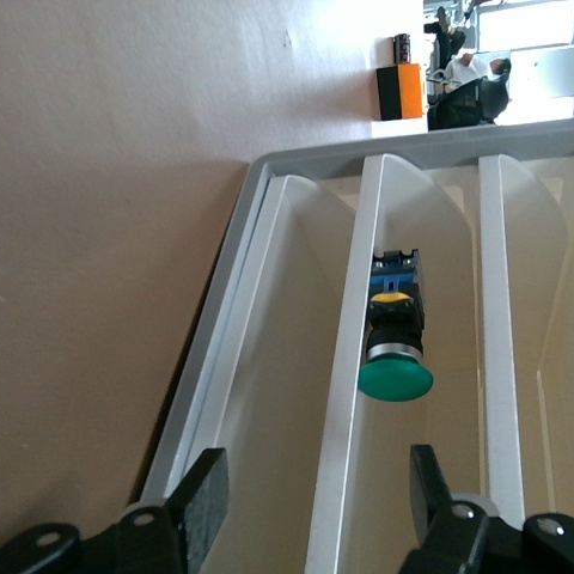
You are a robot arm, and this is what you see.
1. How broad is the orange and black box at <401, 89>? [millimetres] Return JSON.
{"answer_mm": 69}
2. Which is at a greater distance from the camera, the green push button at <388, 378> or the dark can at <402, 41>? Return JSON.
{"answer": "dark can"}
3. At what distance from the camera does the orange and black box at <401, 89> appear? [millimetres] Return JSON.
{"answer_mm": 700}
